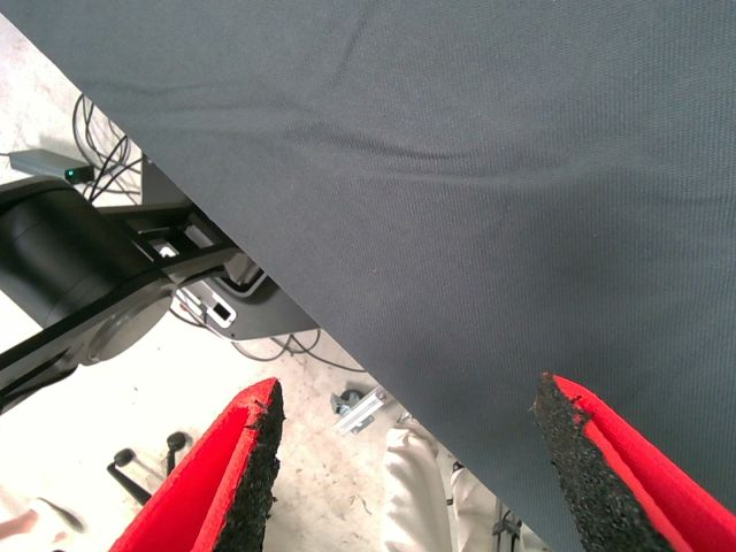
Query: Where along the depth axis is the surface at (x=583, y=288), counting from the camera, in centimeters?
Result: About 15.4 centimeters from the camera.
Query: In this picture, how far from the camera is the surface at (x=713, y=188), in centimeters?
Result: Close to 13.2 centimeters.
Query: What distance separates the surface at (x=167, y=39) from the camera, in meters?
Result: Estimated at 0.166 meters.
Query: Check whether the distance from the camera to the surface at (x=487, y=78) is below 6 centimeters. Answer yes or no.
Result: No.
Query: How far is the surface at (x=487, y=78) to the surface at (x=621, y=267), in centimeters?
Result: The distance is about 7.7 centimeters.
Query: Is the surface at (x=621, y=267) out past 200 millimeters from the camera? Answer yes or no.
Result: No.
